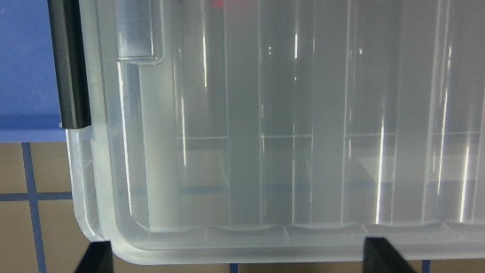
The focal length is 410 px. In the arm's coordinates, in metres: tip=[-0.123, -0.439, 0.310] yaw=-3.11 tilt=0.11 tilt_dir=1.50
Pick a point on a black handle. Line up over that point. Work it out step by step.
Black handle: at (62, 17)
Where the gripper would land: (218, 97)
Error right in the image: about -0.099 m
Error up in the image: about 0.089 m
Image right, in the arm's axes = (cos(yaw), sin(yaw)) = (cos(-3.11), sin(-3.11)) = (-1.000, -0.032)
Image up, in the arm's axes = (-sin(yaw), cos(yaw)) = (0.032, -1.000)
Move = error right * image right + error up * image up = -0.099 * (-1.000, -0.032) + 0.089 * (0.032, -1.000) = (0.102, -0.086) m
New position = tip + move = (-0.123, -0.439) + (0.102, -0.086) = (-0.021, -0.525) m
Distance to move = sqrt(0.102^2 + (-0.086)^2) = 0.133 m
Lined up before moving (within 0.02 m)? 0.133 >= 0.02, so no
